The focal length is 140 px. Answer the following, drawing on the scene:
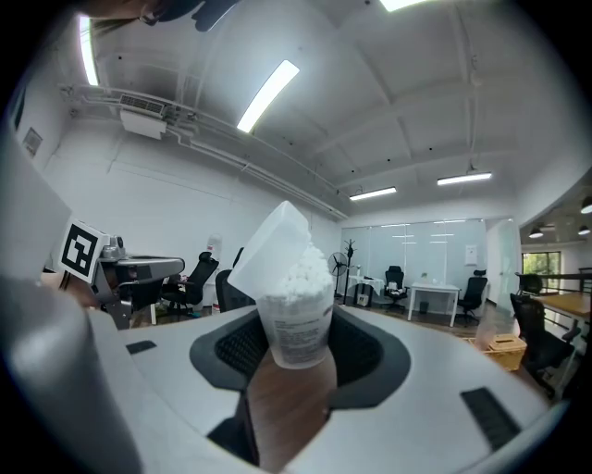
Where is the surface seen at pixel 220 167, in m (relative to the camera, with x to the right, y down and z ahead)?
(-1.666, -1.471, 2.527)

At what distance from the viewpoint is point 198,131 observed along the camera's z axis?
1.770m

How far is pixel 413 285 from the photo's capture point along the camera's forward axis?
94.10 inches

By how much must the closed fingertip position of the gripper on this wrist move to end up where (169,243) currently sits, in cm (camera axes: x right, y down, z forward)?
(-226.5, 7.0, 180.7)

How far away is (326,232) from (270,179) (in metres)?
2.584

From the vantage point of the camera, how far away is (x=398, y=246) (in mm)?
3361

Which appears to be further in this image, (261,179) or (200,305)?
(261,179)

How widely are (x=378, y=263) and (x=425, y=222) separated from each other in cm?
171.0

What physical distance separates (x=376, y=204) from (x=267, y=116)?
3.832m

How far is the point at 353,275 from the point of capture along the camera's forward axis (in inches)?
159.90

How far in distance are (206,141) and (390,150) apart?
392.1 cm

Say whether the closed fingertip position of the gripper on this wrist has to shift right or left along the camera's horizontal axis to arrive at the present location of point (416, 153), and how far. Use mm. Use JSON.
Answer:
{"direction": "right", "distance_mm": 2703}

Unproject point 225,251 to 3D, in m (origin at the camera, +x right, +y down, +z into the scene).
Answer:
(-1.470, 0.286, 2.553)

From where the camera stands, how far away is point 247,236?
287.2cm

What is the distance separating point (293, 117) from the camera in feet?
7.196

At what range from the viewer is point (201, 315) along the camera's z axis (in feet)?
5.612

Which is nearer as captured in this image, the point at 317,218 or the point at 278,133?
the point at 278,133

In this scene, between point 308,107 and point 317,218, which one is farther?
point 317,218

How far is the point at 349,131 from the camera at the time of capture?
219.2 cm

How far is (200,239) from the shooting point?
226.4cm

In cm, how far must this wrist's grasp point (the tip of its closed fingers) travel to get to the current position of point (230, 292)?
75.3

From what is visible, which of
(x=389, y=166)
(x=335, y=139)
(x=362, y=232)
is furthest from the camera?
(x=362, y=232)

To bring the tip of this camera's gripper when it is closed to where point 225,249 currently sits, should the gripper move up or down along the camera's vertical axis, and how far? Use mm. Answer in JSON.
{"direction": "down", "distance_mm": 196}

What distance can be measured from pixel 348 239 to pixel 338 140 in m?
3.059

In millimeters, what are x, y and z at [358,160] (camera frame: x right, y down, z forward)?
(1510, -1964, 3173)

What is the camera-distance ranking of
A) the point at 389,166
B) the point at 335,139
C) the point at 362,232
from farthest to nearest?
the point at 362,232, the point at 389,166, the point at 335,139

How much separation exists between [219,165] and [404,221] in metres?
4.810
